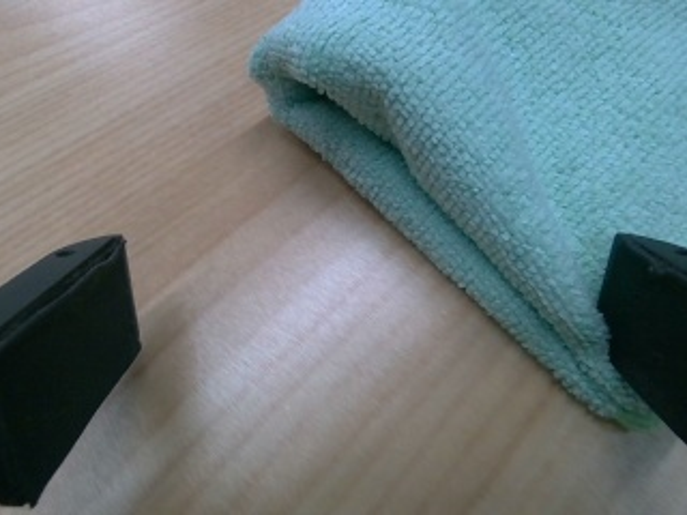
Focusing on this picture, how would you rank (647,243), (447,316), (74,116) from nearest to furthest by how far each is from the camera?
1. (647,243)
2. (447,316)
3. (74,116)

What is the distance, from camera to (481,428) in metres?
0.094

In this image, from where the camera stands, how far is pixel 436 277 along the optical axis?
107 millimetres

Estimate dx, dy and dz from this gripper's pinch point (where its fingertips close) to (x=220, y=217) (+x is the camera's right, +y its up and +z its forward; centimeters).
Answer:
(-3.8, 1.2, 0.1)

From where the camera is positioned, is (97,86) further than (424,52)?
Yes

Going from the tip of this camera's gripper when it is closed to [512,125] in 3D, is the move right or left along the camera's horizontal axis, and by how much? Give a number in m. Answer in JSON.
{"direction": "right", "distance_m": 0.026}

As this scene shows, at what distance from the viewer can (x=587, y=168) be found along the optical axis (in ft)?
0.326

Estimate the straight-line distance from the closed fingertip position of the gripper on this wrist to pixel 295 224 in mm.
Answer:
22

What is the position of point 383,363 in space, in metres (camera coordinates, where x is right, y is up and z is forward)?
(0.008, -0.023, 0.099)

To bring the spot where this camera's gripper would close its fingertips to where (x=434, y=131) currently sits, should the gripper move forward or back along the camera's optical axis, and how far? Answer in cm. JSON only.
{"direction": "back", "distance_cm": 2.5}

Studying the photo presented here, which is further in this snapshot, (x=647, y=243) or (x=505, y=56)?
(x=505, y=56)

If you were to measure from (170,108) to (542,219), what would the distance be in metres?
0.099

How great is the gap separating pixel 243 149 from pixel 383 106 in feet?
0.152

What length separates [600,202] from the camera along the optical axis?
97mm

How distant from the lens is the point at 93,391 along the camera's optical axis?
0.073m

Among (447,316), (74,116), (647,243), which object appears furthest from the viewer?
(74,116)

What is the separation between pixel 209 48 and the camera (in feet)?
0.447

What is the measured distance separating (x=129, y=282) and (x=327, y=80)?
0.053 meters

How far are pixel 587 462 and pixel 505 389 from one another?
20mm

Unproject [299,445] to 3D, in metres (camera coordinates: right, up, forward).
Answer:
(-0.009, -0.037, 0.092)

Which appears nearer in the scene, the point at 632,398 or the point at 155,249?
the point at 632,398

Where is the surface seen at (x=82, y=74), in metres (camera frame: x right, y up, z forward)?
(-0.075, 0.053, 0.131)

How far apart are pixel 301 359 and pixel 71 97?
0.323 feet

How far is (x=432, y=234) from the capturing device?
107 mm

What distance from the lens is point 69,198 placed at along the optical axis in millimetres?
114

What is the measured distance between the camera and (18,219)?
11.2 centimetres

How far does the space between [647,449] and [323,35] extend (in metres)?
0.102
